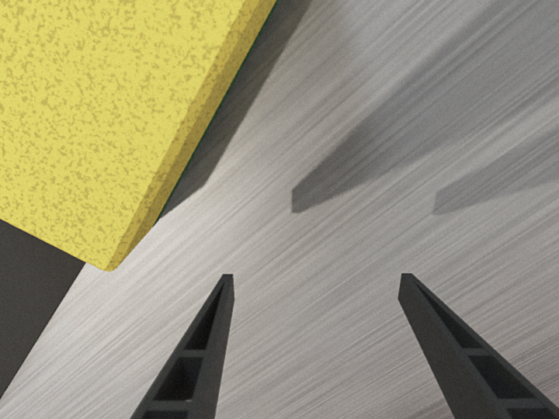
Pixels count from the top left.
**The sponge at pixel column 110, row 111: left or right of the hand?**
left

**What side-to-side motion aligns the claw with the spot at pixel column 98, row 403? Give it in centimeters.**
left: 8.8

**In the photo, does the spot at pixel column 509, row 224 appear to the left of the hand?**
No.

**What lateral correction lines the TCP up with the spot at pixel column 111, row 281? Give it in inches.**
left: 2.8

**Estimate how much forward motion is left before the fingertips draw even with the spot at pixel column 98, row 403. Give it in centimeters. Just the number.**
3.3

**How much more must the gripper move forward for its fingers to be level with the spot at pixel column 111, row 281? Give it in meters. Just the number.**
0.033

